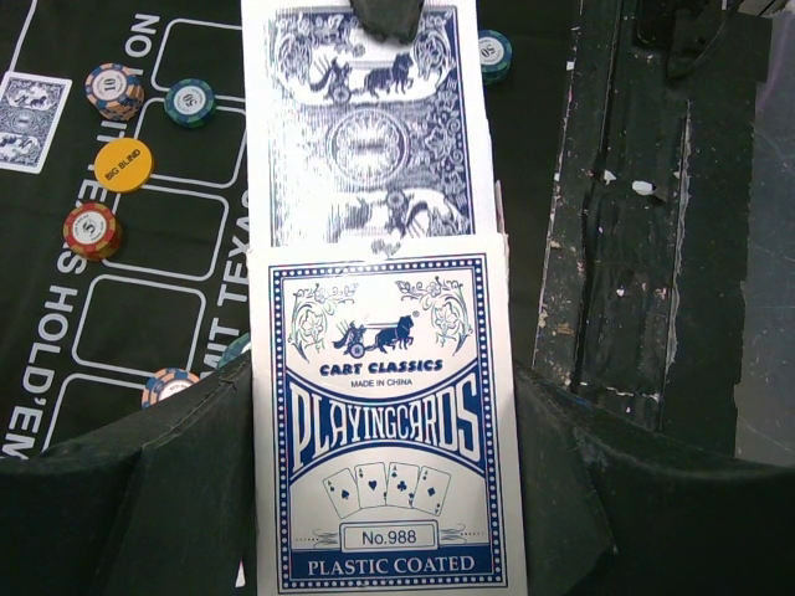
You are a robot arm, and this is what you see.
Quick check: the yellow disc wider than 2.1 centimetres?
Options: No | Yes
Yes
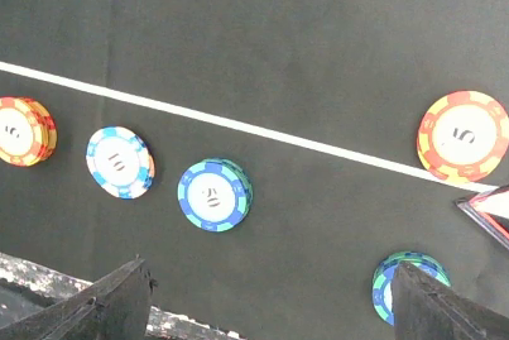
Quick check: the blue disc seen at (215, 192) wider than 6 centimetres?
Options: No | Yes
No
